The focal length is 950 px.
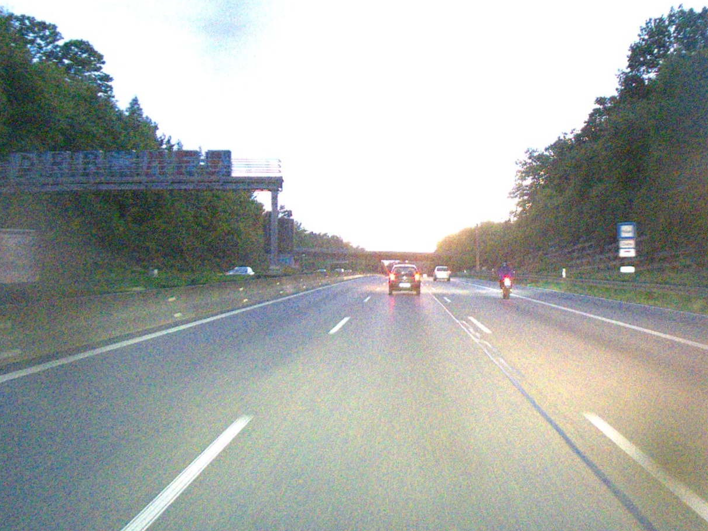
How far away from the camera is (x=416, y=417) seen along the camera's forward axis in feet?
30.2

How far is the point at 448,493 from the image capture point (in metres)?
6.19

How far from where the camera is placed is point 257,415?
954 cm

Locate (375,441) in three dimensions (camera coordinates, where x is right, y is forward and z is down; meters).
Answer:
(0.19, 8.08, 1.43)

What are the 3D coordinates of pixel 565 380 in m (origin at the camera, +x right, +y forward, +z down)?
(2.74, 12.08, 1.42)

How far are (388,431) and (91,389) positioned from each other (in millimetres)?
4652

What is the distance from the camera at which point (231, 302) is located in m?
32.5

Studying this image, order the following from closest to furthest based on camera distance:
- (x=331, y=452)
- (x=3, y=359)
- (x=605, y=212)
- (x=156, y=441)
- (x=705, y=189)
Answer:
(x=331, y=452)
(x=156, y=441)
(x=3, y=359)
(x=705, y=189)
(x=605, y=212)

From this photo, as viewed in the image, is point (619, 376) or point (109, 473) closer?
point (109, 473)

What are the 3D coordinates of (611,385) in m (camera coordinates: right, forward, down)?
(3.21, 11.58, 1.42)

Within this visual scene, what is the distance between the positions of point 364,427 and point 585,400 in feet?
9.42

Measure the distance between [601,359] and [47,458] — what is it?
31.5ft

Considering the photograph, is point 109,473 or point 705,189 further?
point 705,189

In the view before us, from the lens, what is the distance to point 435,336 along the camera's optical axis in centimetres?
1915

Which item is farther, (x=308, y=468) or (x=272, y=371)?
(x=272, y=371)

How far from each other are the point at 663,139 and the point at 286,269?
22.5m

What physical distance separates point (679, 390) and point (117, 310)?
12.8 meters

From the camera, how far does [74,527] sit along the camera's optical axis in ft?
18.2

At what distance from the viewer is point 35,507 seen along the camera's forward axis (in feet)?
19.7

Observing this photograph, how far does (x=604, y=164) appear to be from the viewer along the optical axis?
65178mm

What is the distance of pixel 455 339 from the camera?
61.4 ft

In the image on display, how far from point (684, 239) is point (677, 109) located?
24.4 ft

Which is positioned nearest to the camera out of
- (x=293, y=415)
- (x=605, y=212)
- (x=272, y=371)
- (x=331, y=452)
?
(x=331, y=452)
